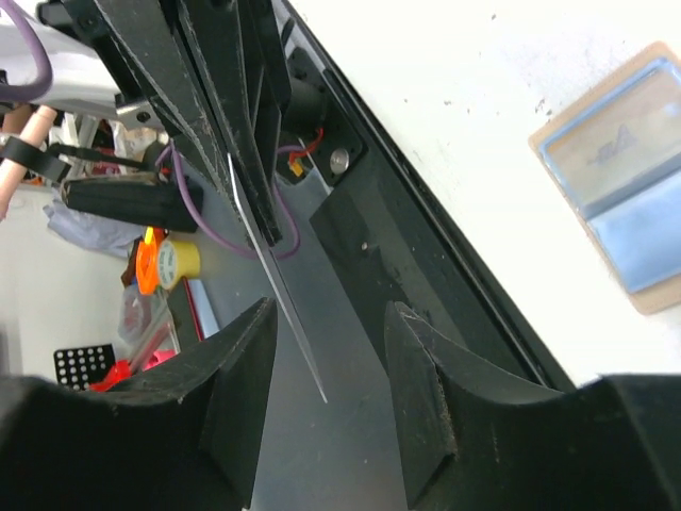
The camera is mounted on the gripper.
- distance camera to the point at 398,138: 44cm
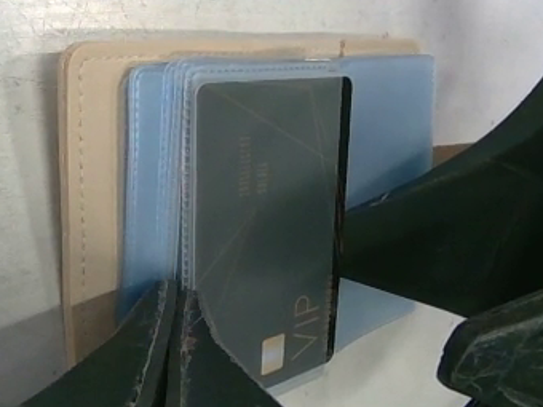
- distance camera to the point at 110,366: 9cm
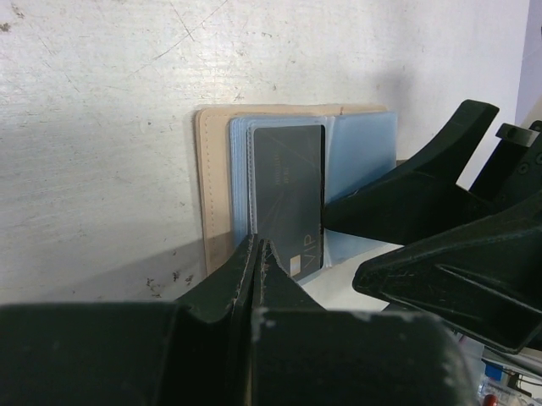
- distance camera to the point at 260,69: 16cm
